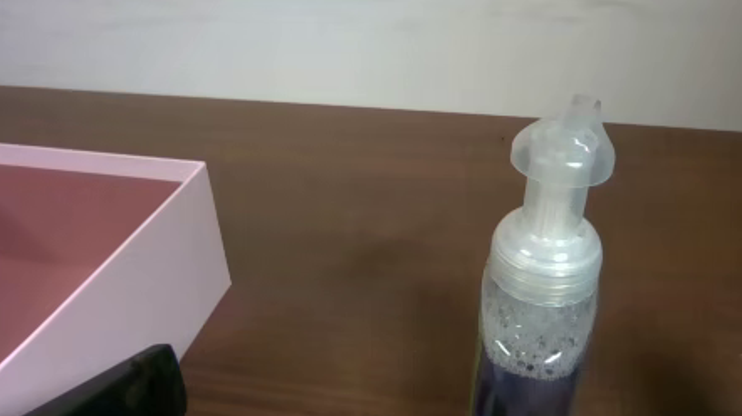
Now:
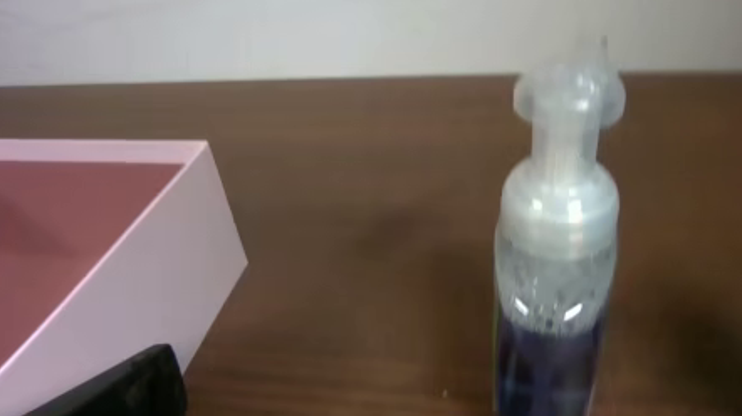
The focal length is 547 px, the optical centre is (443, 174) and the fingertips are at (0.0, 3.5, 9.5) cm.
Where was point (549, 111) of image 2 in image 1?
[543, 168]
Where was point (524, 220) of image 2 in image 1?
[512, 266]
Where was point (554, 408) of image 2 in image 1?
out of view
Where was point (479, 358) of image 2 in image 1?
[455, 394]
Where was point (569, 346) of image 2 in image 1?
[547, 390]
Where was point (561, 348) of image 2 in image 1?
[538, 391]
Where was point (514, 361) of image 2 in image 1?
[492, 401]
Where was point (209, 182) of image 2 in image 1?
[203, 201]
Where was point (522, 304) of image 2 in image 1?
[504, 346]
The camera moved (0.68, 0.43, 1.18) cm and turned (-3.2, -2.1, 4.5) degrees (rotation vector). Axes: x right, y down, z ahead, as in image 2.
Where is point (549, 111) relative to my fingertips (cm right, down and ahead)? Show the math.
In image 1: (543, 168)
Lens distortion: small
Corrected for the turn = (543, 168) rotated by (3.2, 2.1, -4.5) degrees = (562, 129)
Disparity in y = 129 − 111 = 18 px
Pixels from centre = 129 − 174 = -45 px
Depth = (focal length × move down − pixels from centre × move ahead) ÷ disparity = (547 × 0.43 − (-45) × 1.18) ÷ 18 = (235.21 − (-53.1)) ÷ 18 = 288.31 ÷ 18 = 16.0 cm
Right of the camera = (x − centre x) × depth ÷ focal length = (549 − 443) × 16.0 ÷ 547 = 3.1 cm
Down from the camera = (y − centre y) × depth ÷ focal length = (111 − 174) × 16.0 ÷ 547 = -1.8 cm
Offset = (right, down, depth) − fingertips = (3.1, -1.8, 16.0) − (0.0, 3.5, 9.5) = (3.1, -5.3, 6.5) cm
Would the fingertips close on that exact spot? no
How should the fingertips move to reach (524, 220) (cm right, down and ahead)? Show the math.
In image 1: (512, 266)
Lens distortion: small
Corrected for the turn = (512, 266) rotated by (3.2, 2.1, -4.5) degrees = (538, 229)
Disparity in x = 538 − 524 = 14 px
Pixels from centre = 538 − 443 = 95 px
Depth = (focal length × move right − pixels from centre × move ahead) ÷ disparity = (547 × 0.68 − 95 × 1.18) ÷ 14 = (371.96 − 112.1) ÷ 14 = 259.86 ÷ 14 = 18.6 cm
Right of the camera = (x − centre x) × depth ÷ focal length = (524 − 443) × 18.6 ÷ 547 = 2.8 cm
Down from the camera = (y − centre y) × depth ÷ focal length = (220 − 174) × 18.6 ÷ 547 = 1.6 cm
Offset = (right, down, depth) − fingertips = (2.8, 1.6, 18.6) − (0.0, 3.5, 9.5) = (2.8, -1.9, 9.1) cm
Would the fingertips close on that exact spot? no
